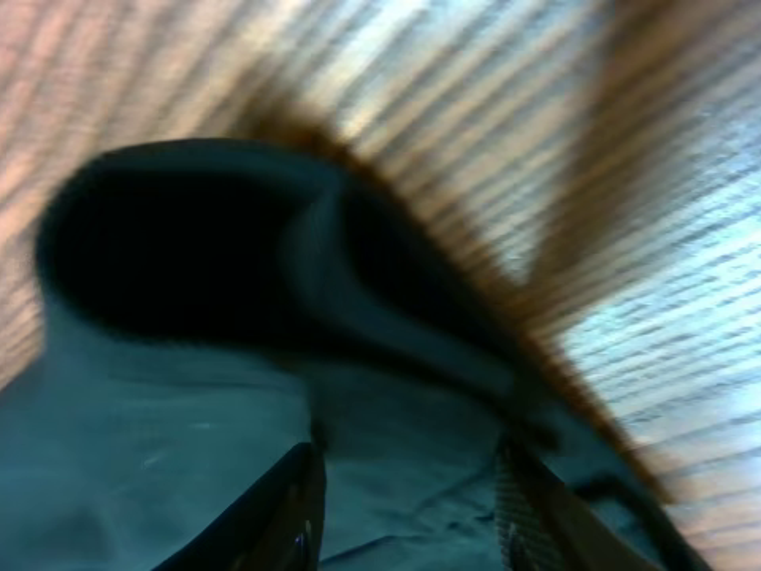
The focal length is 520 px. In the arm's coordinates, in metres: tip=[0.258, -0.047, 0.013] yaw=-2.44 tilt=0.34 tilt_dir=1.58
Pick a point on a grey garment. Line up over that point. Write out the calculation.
Grey garment: pixel (138, 427)
Going straight down, the gripper lands at: (425, 398)
Gap right in the image ~ -0.086 m
Gap up in the image ~ -0.041 m
Image right, in the arm's axes = (cos(yaw), sin(yaw)) = (cos(-2.44), sin(-2.44)) = (-0.764, -0.645)
Image up, in the arm's axes = (-sin(yaw), cos(yaw)) = (0.645, -0.764)
Move = gap right * image right + gap up * image up = -0.086 * (-0.764, -0.645) + (-0.041) * (0.645, -0.764) = (0.039, 0.087) m
Goal = tip + move = (0.258, -0.047) + (0.039, 0.087) = (0.297, 0.040) m
Distance to move = sqrt(0.039**2 + 0.087**2) = 0.095 m
Lined up before the move (within 0.02 m)? 0.095 >= 0.02, so no
